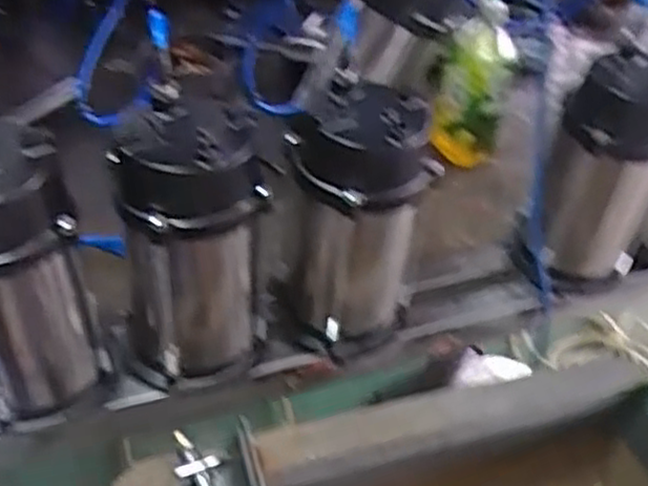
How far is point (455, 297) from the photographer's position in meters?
0.84

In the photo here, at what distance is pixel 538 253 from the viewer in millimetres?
842

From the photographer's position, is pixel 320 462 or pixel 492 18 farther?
pixel 492 18

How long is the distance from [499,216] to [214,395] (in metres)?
0.43

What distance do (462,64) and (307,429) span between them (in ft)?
1.72

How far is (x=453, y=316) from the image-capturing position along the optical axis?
31.91 inches

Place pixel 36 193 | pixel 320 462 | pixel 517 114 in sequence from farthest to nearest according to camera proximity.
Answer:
pixel 517 114 → pixel 320 462 → pixel 36 193

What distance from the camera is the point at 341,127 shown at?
2.075ft

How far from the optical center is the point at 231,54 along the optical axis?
1144 millimetres

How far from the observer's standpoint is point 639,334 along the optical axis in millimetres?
1723

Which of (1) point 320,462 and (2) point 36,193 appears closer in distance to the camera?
(2) point 36,193

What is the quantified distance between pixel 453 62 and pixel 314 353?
17.49 inches

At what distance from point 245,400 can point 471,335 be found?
25.6 centimetres

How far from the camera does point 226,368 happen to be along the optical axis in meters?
0.73

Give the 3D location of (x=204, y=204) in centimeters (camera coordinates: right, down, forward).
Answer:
(-10.2, -3.3, 65.4)

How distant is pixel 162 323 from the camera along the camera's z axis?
2.261 feet

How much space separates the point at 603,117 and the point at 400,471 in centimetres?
41.1

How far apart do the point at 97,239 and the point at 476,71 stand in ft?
1.61

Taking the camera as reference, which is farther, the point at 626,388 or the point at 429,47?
the point at 429,47

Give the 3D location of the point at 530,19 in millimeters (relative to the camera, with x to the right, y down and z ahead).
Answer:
(355, -383, 1283)

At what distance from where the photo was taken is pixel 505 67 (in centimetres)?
89.6

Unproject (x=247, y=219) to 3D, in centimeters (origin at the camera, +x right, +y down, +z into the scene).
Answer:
(-6.3, -1.9, 62.6)

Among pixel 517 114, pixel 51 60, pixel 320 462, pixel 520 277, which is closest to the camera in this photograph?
pixel 320 462
